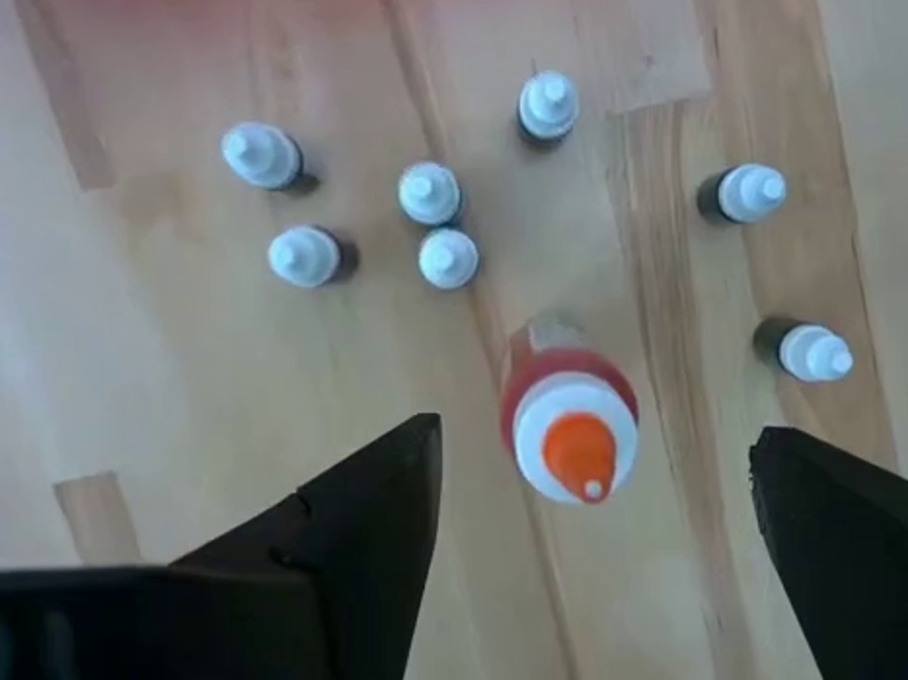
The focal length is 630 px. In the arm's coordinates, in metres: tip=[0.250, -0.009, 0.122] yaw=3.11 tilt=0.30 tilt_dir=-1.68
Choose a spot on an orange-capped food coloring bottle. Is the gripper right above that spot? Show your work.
Orange-capped food coloring bottle: pixel (569, 400)
Going straight down, the gripper lands at: (595, 423)
Offset right in the picture ≈ -0.004 m
Offset up in the picture ≈ 0.004 m
Picture right, in the arm's axes = (cos(yaw), sin(yaw)) = (cos(3.11), sin(3.11)) = (-1.000, 0.032)
Picture up, in the arm's axes = (-sin(yaw), cos(yaw)) = (-0.032, -1.000)
Move = offset right × picture right + offset up × picture up = -0.004 × (-1.000, 0.032) + 0.004 × (-0.032, -1.000) = (0.004, -0.004) m
New position = tip + move = (0.250, -0.009) + (0.004, -0.004) = (0.254, -0.013) m
Distance to move = √(0.004² + (-0.004)²) = 0.006 m
Lined up (within 0.02 m)? 0.006 < 0.02, so yes
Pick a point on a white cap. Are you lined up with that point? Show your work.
White cap: pixel (817, 357)
Going straight down, the gripper lands at: (595, 423)
Offset right in the picture ≈ 0.075 m
Offset up in the picture ≈ 0.007 m
Picture right, in the arm's axes = (cos(yaw), sin(yaw)) = (cos(3.11), sin(3.11)) = (-1.000, 0.032)
Picture up, in the arm's axes = (-sin(yaw), cos(yaw)) = (-0.032, -1.000)
Move = offset right × picture right + offset up × picture up = 0.075 × (-1.000, 0.032) + 0.007 × (-0.032, -1.000) = (-0.075, -0.005) m
New position = tip + move = (0.250, -0.009) + (-0.075, -0.005) = (0.175, -0.014) m
Distance to move = √((-0.075)² + (-0.005)²) = 0.075 m
Lined up (within 0.02 m)? 0.075 ≥ 0.02, so no
